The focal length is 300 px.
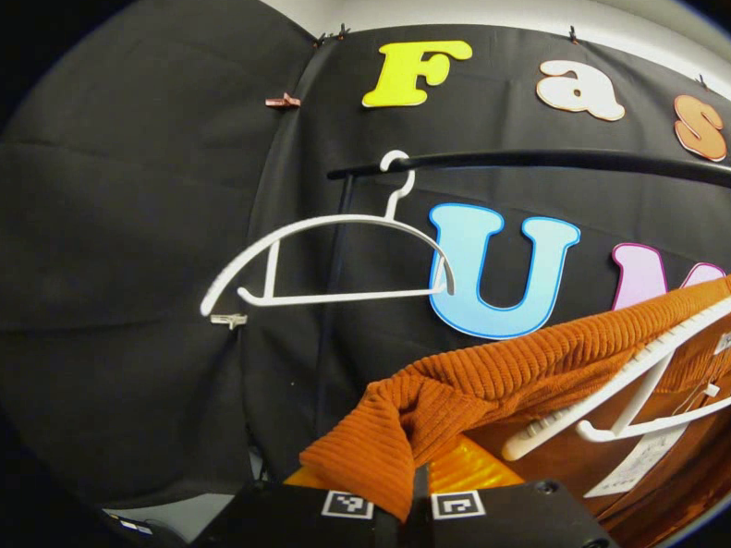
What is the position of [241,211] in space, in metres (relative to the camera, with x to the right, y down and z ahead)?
(-0.347, -0.195, 0.753)

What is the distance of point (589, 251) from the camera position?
0.476m

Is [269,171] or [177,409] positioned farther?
[269,171]

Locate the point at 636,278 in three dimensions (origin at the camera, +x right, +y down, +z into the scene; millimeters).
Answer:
(549, 7, 415)

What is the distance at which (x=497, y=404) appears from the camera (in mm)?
97

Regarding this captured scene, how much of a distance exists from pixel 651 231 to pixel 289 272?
35.27 inches

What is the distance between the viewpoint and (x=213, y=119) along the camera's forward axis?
1.989ft

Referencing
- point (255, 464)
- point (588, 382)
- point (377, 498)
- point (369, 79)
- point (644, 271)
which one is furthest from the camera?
point (255, 464)

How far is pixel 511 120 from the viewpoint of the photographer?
53.8cm

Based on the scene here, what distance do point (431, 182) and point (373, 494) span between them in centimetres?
65.5

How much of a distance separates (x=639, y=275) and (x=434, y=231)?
1.545 feet

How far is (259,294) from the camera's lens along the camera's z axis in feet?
2.593

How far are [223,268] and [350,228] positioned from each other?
1.166 ft

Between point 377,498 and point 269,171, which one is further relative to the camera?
point 269,171

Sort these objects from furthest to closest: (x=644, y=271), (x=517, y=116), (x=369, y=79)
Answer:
(x=369, y=79) → (x=517, y=116) → (x=644, y=271)

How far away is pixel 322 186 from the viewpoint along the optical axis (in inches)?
29.68

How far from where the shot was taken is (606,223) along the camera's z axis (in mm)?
453

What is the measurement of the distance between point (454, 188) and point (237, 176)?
567mm

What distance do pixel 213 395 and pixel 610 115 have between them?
1311 millimetres

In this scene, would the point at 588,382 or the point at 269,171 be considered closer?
the point at 588,382

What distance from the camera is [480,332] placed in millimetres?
583

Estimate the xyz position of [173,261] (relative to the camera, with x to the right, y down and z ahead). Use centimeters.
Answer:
(-44.8, -3.6, 58.0)

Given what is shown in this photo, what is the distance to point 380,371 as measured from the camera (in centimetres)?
70.2
